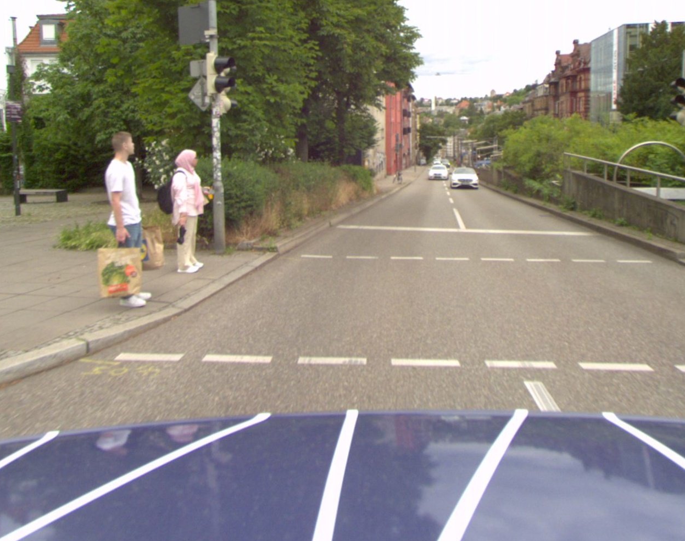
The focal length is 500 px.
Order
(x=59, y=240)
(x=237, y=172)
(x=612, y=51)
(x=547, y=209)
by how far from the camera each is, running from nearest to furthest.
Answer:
(x=237, y=172), (x=59, y=240), (x=547, y=209), (x=612, y=51)

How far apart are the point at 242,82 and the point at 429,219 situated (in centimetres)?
777

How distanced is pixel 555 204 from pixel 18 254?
614 inches

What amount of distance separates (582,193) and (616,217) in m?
2.75

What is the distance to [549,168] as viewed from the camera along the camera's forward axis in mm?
18787

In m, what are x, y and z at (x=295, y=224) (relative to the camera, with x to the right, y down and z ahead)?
(-0.93, -0.99, 10.39)

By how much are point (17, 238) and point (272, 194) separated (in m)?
5.75

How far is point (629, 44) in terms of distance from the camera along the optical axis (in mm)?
57015

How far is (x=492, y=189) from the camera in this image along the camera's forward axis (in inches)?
1251

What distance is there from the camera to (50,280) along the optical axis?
700 cm

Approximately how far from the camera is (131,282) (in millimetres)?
4903

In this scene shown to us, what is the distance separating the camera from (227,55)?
8.39 m

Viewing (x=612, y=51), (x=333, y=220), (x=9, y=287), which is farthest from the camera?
(x=612, y=51)

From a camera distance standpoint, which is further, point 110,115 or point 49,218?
point 110,115

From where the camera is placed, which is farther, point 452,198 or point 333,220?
point 452,198

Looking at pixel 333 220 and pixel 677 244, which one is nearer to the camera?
pixel 677 244

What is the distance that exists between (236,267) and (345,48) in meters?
7.56

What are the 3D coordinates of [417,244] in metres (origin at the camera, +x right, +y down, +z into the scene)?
(1.54, -0.57, 10.13)

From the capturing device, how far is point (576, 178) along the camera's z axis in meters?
14.5

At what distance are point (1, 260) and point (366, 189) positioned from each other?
43.0 ft

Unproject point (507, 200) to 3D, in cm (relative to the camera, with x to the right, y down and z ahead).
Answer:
(768, -324, 2265)

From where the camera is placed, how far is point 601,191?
12334mm

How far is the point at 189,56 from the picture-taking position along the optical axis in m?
7.86
